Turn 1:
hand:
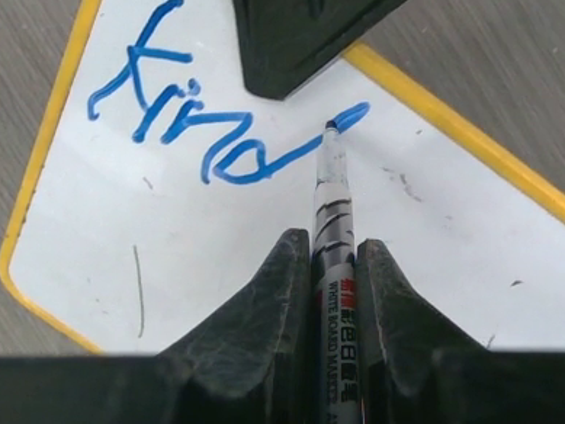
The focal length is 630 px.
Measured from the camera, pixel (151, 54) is 201 millimeters away.
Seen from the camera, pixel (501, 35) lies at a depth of 377 millimeters.
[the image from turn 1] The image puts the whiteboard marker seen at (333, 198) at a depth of 154 millimeters.
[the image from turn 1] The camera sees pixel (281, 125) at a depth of 197 millimeters.
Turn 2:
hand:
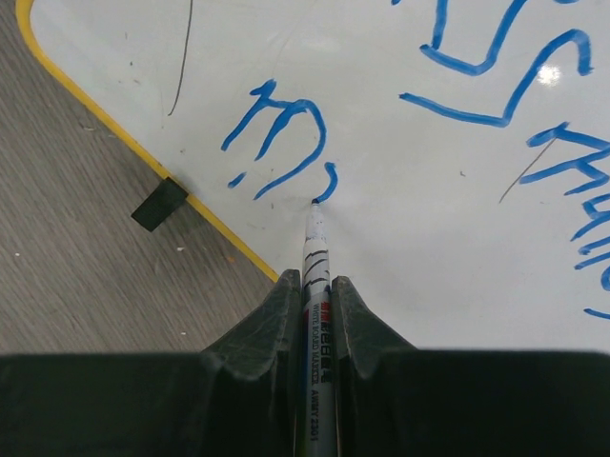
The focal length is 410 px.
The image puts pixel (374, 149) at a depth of 164 millimeters.
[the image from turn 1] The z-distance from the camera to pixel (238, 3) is 164 millimeters.
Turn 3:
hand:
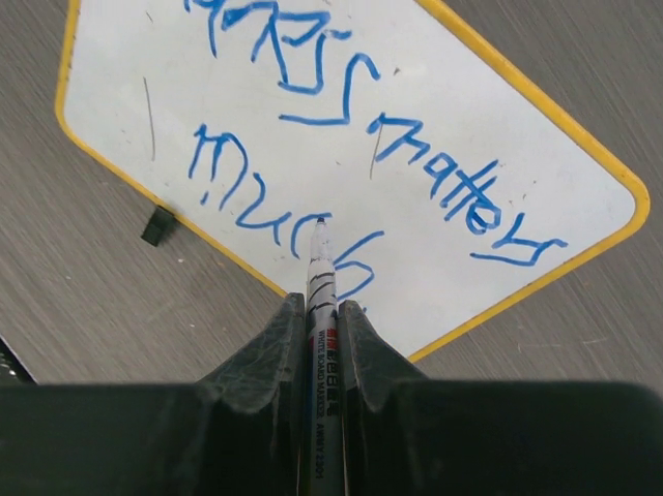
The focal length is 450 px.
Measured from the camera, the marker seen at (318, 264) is 158 millimeters away.
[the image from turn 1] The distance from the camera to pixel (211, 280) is 254 millimeters.
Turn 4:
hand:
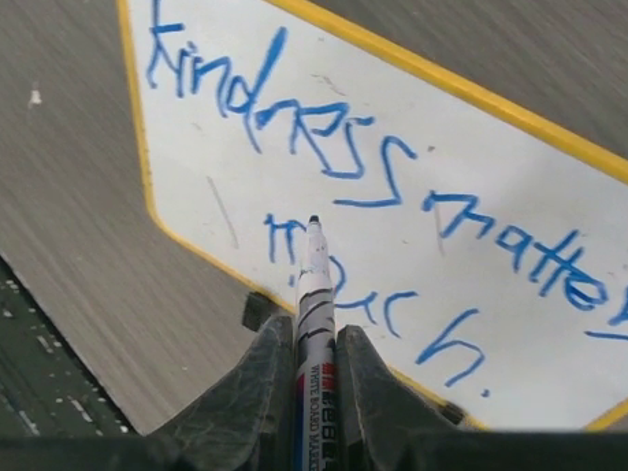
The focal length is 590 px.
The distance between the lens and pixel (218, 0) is 244 millimeters.
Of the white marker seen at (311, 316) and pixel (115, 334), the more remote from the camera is pixel (115, 334).
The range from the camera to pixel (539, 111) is 386 millimeters.
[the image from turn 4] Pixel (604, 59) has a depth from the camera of 380 millimeters.
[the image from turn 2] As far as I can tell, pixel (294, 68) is 155 millimeters from the camera.
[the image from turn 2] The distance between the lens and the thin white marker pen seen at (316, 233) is 163 millimeters.
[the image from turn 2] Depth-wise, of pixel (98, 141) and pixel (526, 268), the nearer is pixel (526, 268).
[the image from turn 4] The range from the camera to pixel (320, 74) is 242 millimeters.
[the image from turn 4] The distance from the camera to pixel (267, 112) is 274 millimeters.
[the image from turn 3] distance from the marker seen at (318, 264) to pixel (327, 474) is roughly 80 millimeters
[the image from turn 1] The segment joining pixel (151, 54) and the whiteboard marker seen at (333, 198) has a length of 85 millimeters.
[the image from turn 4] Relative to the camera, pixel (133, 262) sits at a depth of 434 millimeters.
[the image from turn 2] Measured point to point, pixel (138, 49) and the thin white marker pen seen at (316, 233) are 106 millimeters apart.
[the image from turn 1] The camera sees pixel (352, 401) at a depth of 102 millimeters.
